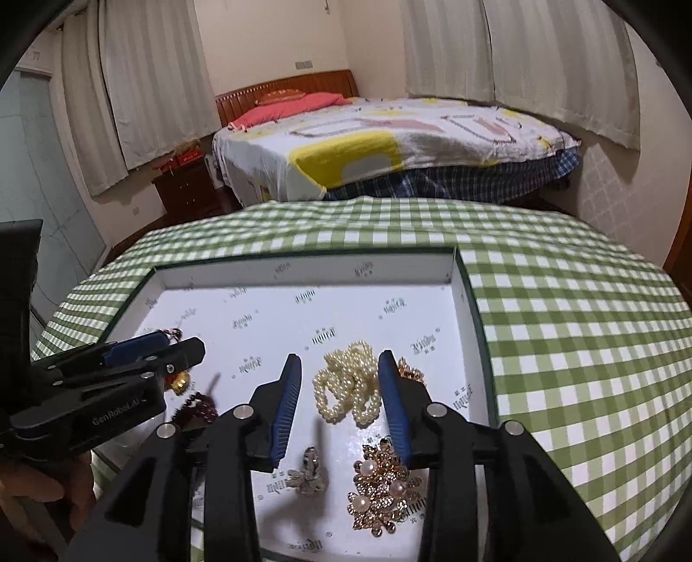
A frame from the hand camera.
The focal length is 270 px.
[request] What distance separates the tray at column 469, row 329 from the camera?
[reply] 6.1 inches
[request] What distance separates point column 366, row 93 from the camera?
[reply] 80.6 inches
[request] What distance separates point column 280, row 286 from the camera?
[reply] 9.7 inches
[request] What distance separates point column 274, row 219 from the camera?
[reply] 15.0 inches
[request] What distance separates point column 193, row 119 from the camera?
[reply] 63.6 inches
[request] What distance separates point column 257, row 227 from the camera?
[reply] 14.5 inches
[request] Estimate the distance from the camera to point column 277, row 386.
[reply] 3.7 inches
